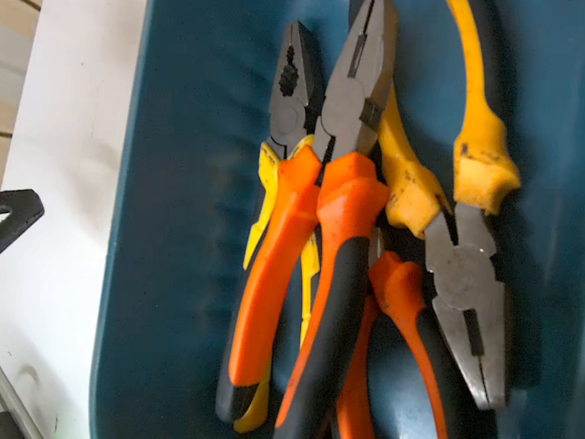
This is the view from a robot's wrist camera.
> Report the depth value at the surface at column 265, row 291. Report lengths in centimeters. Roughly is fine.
Depth: 14 centimeters.
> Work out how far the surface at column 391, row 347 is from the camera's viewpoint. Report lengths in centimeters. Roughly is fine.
13 centimeters.
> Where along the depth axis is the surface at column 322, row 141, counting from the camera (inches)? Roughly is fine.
Maybe 6 inches.
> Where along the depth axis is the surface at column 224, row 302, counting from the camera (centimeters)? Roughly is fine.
The surface at column 224, row 302 sits about 19 centimeters away.
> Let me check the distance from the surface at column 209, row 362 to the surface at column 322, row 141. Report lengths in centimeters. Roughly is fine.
About 11 centimeters apart.
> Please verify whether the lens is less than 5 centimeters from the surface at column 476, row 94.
Nope.
